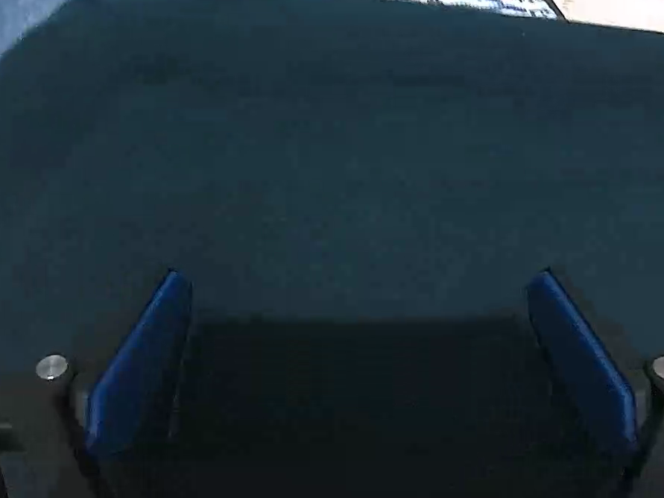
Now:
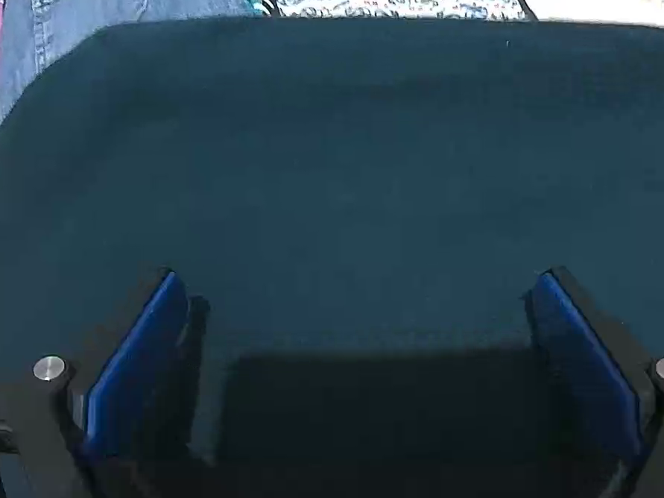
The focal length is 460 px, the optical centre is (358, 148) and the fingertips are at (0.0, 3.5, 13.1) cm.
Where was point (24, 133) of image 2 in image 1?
[5, 102]
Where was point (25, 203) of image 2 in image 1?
[1, 180]
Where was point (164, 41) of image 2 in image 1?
[160, 3]
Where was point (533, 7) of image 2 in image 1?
out of view
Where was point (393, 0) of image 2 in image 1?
out of view
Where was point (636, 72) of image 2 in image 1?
[648, 70]
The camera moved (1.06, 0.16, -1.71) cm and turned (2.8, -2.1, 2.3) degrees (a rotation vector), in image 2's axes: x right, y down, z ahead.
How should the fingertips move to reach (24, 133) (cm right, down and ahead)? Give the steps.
Match in image 1: (5, 102)
Lens distortion: too large to triangulate
Depth by eye ≈ 16.4 cm
Right of the camera ≈ -14.8 cm
Down from the camera ≈ -0.6 cm
Offset = (right, down, depth) - fingertips = (-14.8, -0.6, 16.4) - (0.0, 3.5, 13.1) = (-14.8, -4.1, 3.3) cm
Between the fingers? no
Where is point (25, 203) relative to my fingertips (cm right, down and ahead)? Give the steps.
Match in image 1: (1, 180)
Lens distortion: large, but it mostly cancels out here
With the camera's turn undone = (1, 180) rotated by (-2.8, 2.1, -2.3) degrees = (27, 215)
Disparity in y = 215 - 203 = 12 px
Pixels from centre = 215 - 148 = 67 px
Depth = (focal length · move down - pixels from centre · move ahead) / disparity = (460 · 0.16 - 67 · (-1.71)) / 12 = (73.6 - (-114.57)) / 12 = 188.17 / 12 = 15.7 cm
Right of the camera ≈ -14.2 cm
Down from the camera ≈ 2.3 cm
Offset = (right, down, depth) - fingertips = (-14.2, 2.3, 15.7) - (0.0, 3.5, 13.1) = (-14.2, -1.2, 2.6) cm
Between the fingers? no
